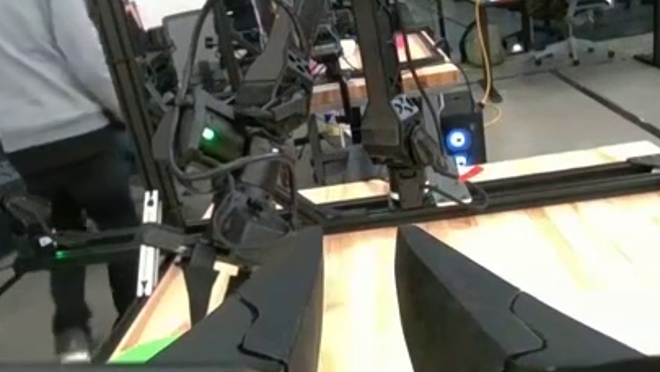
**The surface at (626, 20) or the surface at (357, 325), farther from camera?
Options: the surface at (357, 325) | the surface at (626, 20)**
the surface at (626, 20)

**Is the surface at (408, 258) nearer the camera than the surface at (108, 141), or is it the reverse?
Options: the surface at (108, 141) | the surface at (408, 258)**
the surface at (408, 258)

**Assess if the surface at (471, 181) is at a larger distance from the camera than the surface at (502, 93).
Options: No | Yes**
No

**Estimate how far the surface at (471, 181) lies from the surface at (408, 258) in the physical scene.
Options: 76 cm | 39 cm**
76 cm

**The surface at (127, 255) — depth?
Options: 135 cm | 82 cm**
82 cm

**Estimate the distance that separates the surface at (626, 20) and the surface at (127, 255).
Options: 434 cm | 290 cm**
434 cm

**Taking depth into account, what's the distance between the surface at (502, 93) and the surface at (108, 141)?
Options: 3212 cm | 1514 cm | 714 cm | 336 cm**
336 cm

